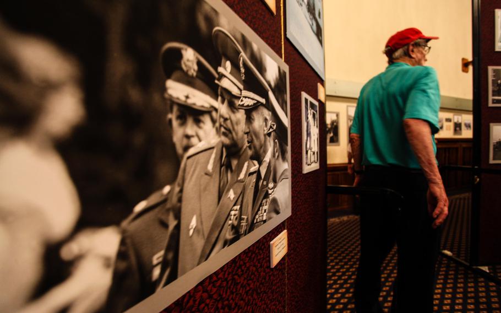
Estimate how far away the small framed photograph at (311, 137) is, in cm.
115.3
